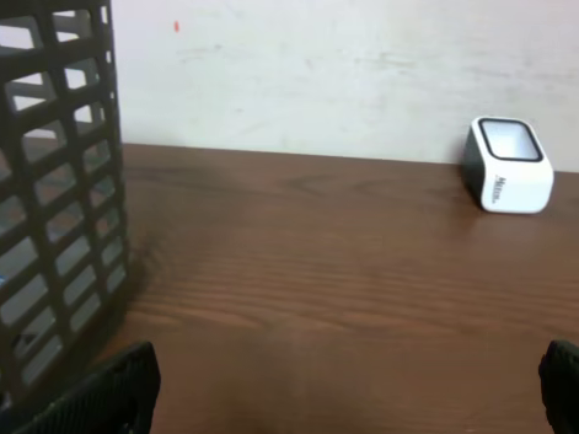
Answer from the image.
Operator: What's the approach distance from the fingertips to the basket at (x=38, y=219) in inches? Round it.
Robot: approximately 4 inches
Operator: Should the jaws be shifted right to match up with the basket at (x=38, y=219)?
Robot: nope
